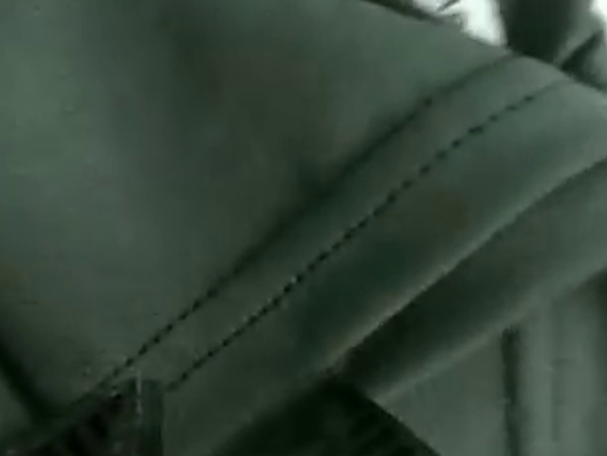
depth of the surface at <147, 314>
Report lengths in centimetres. ~12.0 cm
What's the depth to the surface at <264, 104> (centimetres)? ~11.8 cm
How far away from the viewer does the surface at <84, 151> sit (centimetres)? ~12.0 cm
